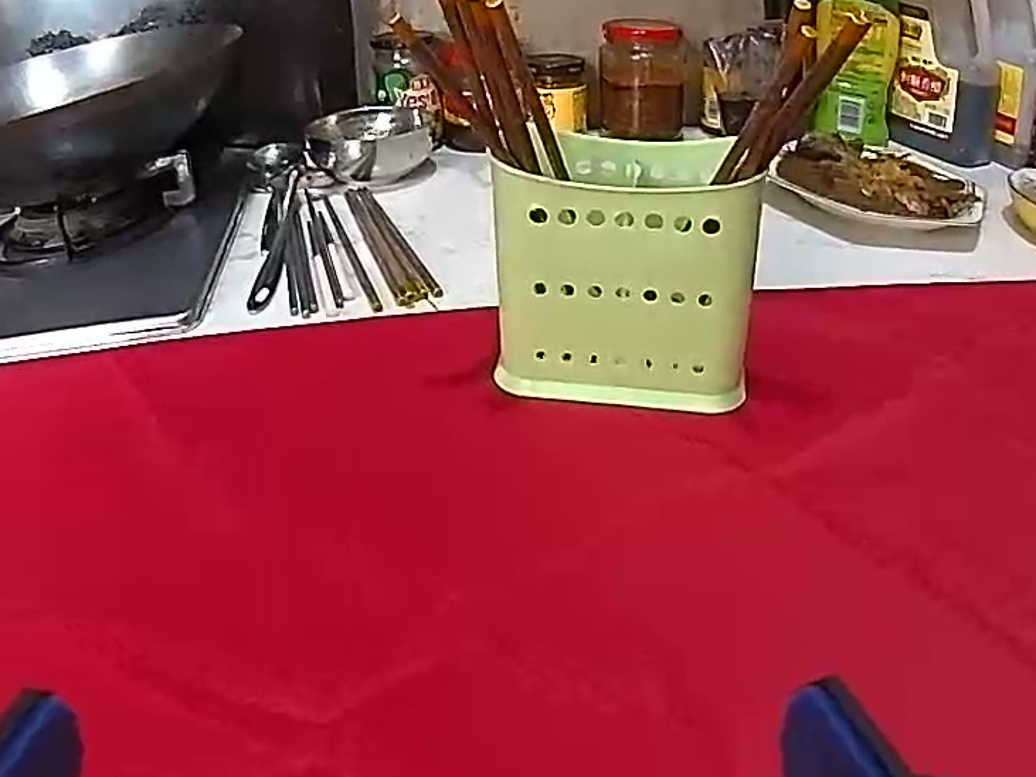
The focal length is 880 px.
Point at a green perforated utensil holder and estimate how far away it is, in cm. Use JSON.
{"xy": [624, 267], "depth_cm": 42.9}
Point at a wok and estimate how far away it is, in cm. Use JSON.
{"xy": [41, 126], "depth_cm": 56.2}
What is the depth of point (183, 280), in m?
0.638
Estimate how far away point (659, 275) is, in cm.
42.7
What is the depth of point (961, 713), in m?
0.289
